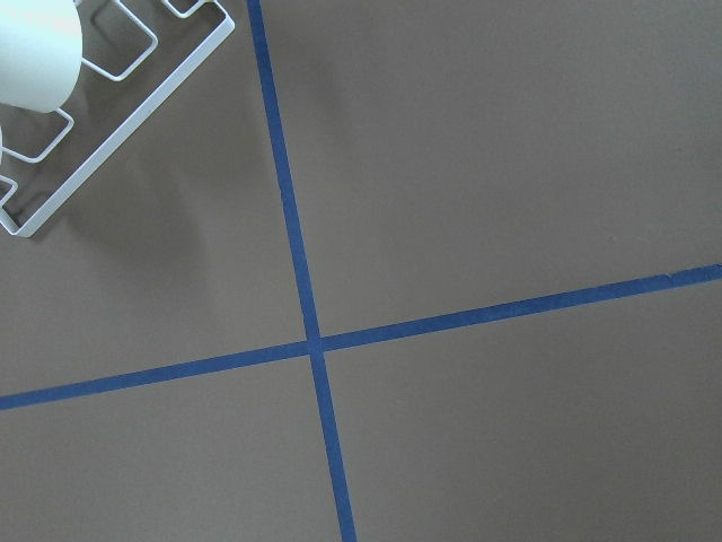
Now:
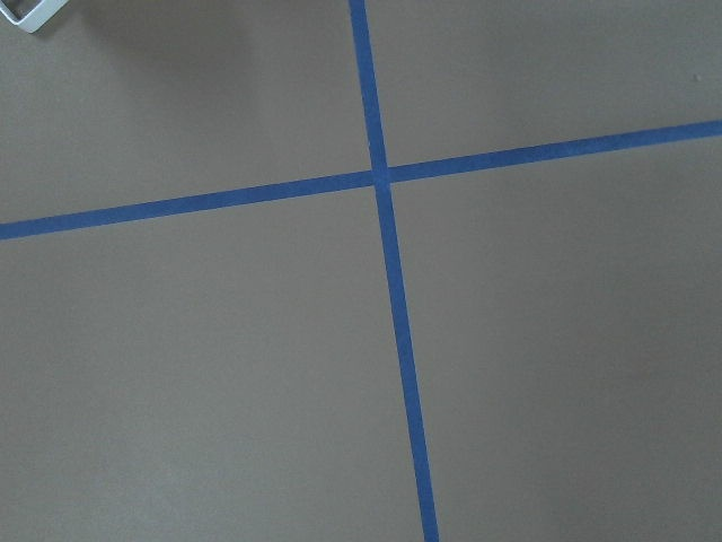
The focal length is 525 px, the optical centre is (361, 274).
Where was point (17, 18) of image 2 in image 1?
[17, 227]
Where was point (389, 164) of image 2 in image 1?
[322, 335]
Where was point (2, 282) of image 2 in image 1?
[0, 448]
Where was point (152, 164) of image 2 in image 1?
[120, 342]
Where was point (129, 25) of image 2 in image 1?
[103, 227]
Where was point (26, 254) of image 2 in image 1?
[19, 423]
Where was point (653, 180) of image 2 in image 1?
[578, 340]
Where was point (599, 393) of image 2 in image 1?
out of view
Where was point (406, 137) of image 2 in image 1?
[336, 309]
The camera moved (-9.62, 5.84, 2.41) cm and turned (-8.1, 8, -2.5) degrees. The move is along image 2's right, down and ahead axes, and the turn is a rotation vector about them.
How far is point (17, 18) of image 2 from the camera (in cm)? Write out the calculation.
In image 1: (17, 227)
Lens distortion: small
With the camera's turn undone = (17, 227) rotated by (8.1, -8, 2.5) degrees = (-106, 122)
Parallax in x = -106 - 17 = -123 px
Pixels from centre = -106 - 361 = -467 px
Depth = (focal length * move right - pixels from centre * move ahead) / parallax = (525 * (-9.62) - (-467) * 2.41) / (-123) = (-5050.5 - (-1125.47)) / (-123) = -3925.03 / (-123) = 31.9 cm
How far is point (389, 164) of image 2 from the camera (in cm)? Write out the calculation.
In image 1: (322, 335)
Lens distortion: small
With the camera's turn undone = (322, 335) rotated by (8.1, -8, 2.5) degrees = (246, 257)
Parallax in x = 246 - 389 = -143 px
Pixels from centre = 246 - 361 = -115 px
Depth = (focal length * move right - pixels from centre * move ahead) / parallax = (525 * (-9.62) - (-115) * 2.41) / (-143) = (-5050.5 - (-277.15)) / (-143) = -4773.35 / (-143) = 33.4 cm
